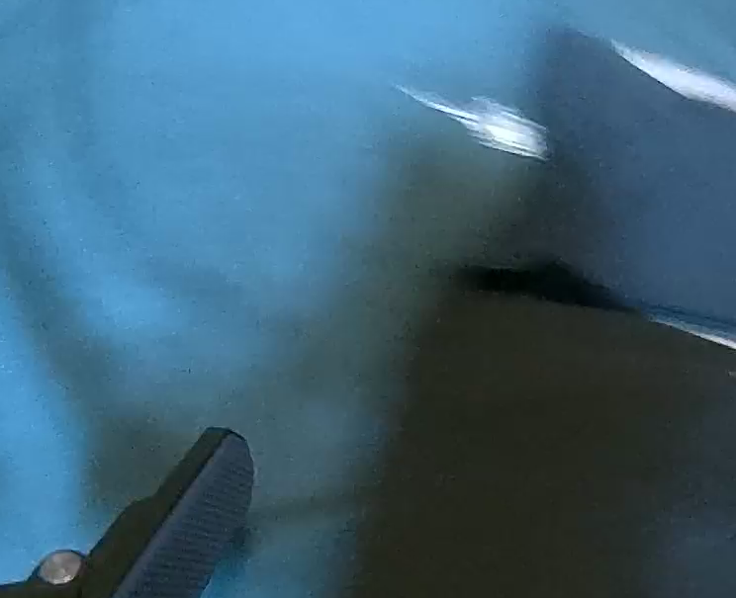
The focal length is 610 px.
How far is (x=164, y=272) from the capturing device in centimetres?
18.7

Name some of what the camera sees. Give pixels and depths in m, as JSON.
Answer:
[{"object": "teal blanket", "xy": [69, 135], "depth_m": 0.210}, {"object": "dark garment", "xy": [613, 532], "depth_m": 0.153}]

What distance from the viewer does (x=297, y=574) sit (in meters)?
0.136

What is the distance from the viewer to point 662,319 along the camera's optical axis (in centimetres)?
20.4

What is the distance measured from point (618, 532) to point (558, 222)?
123 millimetres

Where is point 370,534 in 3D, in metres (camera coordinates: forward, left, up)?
(0.146, 0.001, -0.059)

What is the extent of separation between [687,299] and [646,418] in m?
0.061

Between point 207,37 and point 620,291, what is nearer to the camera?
point 620,291

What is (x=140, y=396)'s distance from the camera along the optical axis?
15.7 cm

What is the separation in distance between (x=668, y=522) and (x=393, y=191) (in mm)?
150

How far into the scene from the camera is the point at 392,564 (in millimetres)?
142

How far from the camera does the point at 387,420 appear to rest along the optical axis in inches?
6.58

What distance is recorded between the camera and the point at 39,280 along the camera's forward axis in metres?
0.172

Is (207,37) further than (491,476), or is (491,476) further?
(207,37)

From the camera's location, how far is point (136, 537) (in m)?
0.079

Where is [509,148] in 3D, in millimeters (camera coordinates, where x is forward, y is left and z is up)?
(254, -60, 65)

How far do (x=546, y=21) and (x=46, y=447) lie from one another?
0.353 meters
